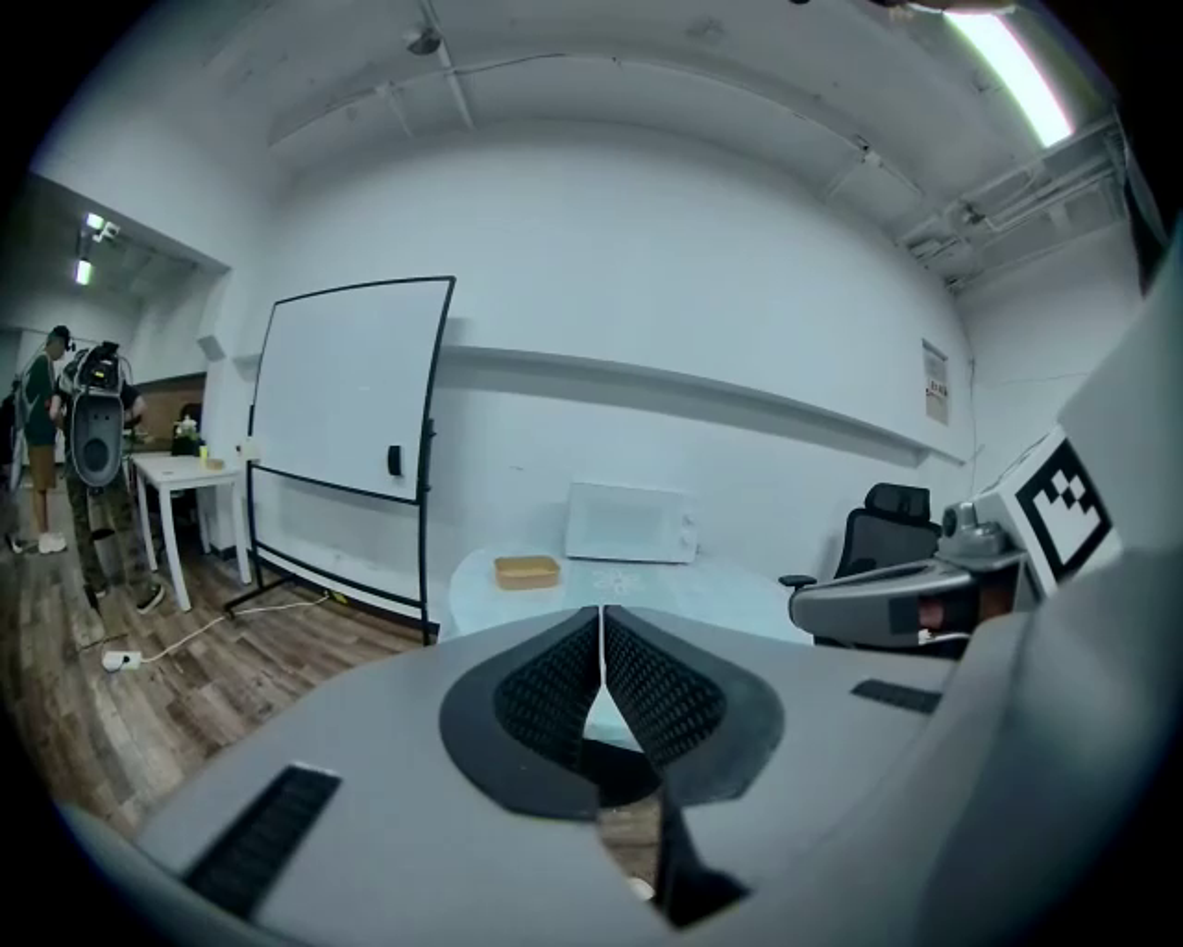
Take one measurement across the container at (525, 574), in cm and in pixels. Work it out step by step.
True size ≈ 16.9 cm
Opposite edges: (494, 573), (561, 573)
Size in the image = 561 - 494 = 67 px
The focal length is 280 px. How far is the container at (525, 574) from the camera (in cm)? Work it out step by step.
Distance from the camera = focal length · true size / size in the image = 280 · 16.9 / 67 = 70.6 cm
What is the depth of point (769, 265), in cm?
104.9
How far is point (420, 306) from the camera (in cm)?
89.6
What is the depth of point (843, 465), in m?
1.25
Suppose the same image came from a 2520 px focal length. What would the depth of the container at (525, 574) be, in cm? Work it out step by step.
Distance from the camera = focal length · true size / size in the image = 2520 · 16.9 / 67 = 635.6 cm
